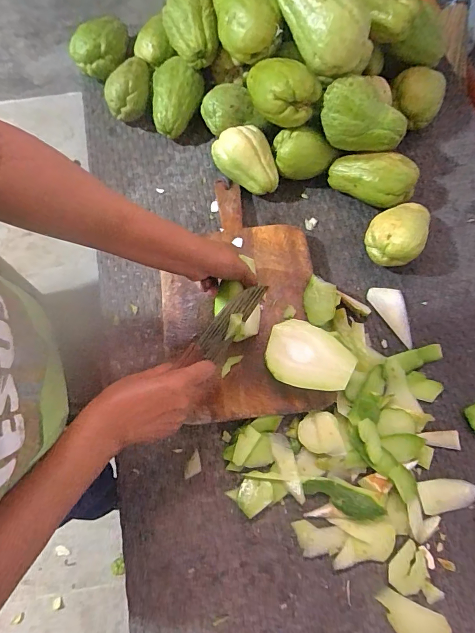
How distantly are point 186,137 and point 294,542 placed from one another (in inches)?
27.02

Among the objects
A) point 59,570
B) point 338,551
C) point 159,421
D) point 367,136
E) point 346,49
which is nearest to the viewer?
point 159,421

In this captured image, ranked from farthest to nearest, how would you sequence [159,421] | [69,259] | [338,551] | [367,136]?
1. [69,259]
2. [367,136]
3. [338,551]
4. [159,421]

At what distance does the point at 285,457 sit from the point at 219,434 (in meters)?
0.095

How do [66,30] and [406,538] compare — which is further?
[66,30]

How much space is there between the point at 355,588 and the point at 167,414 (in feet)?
1.073

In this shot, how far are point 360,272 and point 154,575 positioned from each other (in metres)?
0.518

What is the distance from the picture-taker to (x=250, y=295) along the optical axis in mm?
447

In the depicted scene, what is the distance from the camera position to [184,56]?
614 mm

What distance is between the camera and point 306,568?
0.459 metres

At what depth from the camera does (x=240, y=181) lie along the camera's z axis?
617 millimetres

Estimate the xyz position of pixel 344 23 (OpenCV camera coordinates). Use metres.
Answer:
(0.143, -0.394, 0.491)

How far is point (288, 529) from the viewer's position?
473mm

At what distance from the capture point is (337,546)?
1.501ft

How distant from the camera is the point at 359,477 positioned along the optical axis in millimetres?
482

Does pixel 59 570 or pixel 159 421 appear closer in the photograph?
pixel 159 421

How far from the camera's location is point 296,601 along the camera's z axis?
446 millimetres

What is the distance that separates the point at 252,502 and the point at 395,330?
0.323 m

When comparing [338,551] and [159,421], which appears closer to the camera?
[159,421]

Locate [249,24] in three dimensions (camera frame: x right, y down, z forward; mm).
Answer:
(17, -428, 538)

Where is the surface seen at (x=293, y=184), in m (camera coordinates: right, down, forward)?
(0.100, -0.236, 0.654)

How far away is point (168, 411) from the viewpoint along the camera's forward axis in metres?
0.382

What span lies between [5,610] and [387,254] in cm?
138.2
